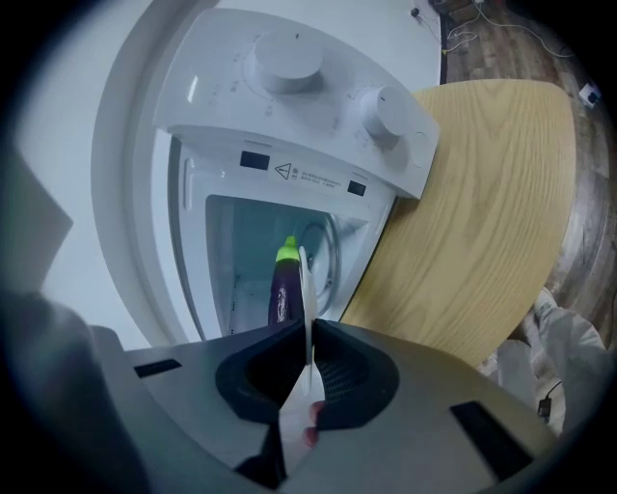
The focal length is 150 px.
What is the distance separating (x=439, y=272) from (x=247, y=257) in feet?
1.369

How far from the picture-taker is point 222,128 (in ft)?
0.209

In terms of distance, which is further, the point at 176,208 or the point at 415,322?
the point at 415,322

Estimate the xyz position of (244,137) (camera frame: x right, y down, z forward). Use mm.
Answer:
(-42, -70, 76)

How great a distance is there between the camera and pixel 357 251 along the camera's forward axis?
0.205 metres

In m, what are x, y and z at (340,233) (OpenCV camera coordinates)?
(0.052, -0.022, 0.238)

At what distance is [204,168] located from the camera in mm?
92

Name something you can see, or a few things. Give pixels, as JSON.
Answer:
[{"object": "eggplant", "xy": [285, 290]}, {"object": "plate", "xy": [305, 280]}]

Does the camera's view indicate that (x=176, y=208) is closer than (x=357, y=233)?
Yes

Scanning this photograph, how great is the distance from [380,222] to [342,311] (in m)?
0.179

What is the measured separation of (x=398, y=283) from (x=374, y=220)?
94 mm

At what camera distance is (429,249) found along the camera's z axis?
0.146 metres

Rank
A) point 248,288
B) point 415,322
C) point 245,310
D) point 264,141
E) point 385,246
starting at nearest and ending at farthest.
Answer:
1. point 264,141
2. point 415,322
3. point 385,246
4. point 245,310
5. point 248,288

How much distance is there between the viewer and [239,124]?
6.5cm

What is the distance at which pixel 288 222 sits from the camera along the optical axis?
1.294 ft

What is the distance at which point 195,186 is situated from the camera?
0.094m

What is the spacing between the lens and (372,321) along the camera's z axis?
0.216 meters

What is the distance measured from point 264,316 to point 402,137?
1.346ft
